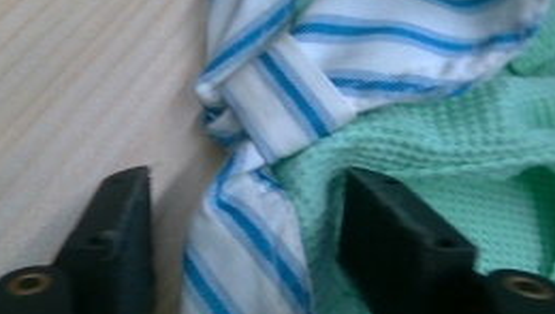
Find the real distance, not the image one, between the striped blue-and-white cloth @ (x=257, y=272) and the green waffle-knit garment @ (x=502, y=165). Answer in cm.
Approx. 5.7 cm
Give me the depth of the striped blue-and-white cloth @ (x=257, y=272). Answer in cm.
Approx. 8.1 cm
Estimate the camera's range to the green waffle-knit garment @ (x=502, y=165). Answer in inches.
Approx. 4.1 in
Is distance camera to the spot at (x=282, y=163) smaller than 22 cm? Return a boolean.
True
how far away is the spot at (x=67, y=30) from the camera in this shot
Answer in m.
Approx. 0.124 m
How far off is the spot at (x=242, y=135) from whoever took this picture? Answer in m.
Approx. 0.101 m
